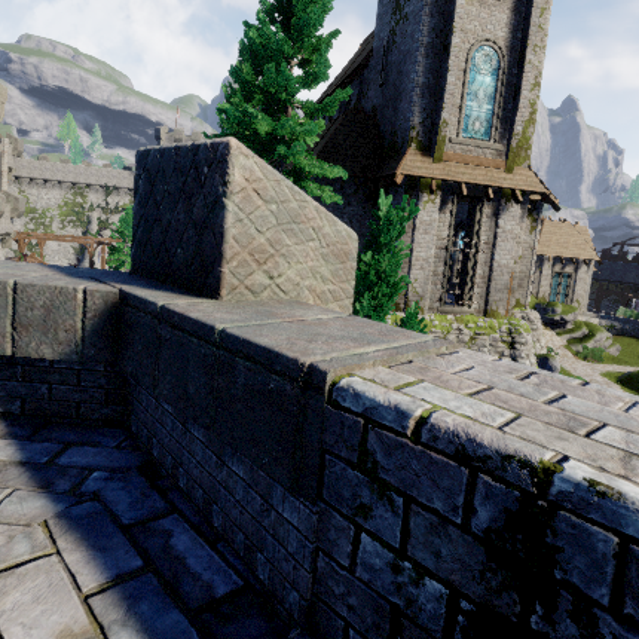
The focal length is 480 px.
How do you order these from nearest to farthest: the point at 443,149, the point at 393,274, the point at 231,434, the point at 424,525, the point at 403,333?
the point at 424,525
the point at 231,434
the point at 403,333
the point at 393,274
the point at 443,149

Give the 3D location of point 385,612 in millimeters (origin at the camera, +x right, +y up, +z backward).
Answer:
(220, -960, -1644)

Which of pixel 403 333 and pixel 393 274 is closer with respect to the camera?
pixel 403 333

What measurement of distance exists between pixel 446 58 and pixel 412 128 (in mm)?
2922

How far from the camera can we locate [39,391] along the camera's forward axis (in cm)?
350

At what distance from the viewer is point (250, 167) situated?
2.86 m

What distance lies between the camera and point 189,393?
2.51 metres

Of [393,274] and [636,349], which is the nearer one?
[393,274]

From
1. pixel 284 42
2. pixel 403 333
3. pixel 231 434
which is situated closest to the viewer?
pixel 231 434

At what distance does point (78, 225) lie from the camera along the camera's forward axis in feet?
237

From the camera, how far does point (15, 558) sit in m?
2.23

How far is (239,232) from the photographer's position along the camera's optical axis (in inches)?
115

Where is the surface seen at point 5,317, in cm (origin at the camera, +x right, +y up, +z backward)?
(-203, 3, -315)

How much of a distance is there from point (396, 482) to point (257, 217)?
1935 millimetres

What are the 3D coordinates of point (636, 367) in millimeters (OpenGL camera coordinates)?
(23679, -3515, -35134)

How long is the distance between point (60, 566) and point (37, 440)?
1.31 m

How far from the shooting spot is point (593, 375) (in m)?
29.9

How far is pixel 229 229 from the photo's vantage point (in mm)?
2860

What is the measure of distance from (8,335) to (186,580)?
2034mm

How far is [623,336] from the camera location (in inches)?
1740

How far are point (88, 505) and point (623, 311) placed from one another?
59.7 m

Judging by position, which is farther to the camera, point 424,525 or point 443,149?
point 443,149

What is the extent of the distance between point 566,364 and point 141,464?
33.8 meters
